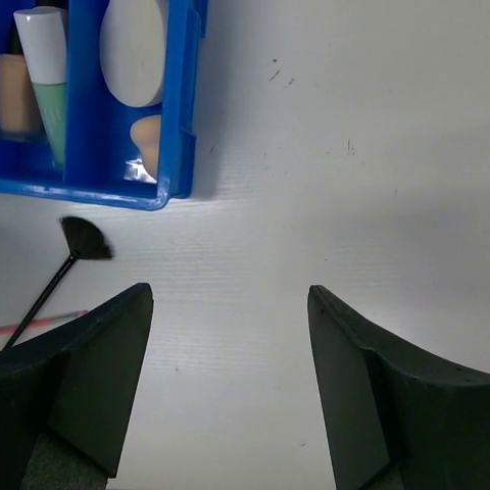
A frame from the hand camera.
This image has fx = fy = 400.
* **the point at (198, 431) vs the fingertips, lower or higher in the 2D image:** lower
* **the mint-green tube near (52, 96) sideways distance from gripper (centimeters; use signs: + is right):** -14
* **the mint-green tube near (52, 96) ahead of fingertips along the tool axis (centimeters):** 19
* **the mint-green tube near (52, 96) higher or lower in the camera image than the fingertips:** higher
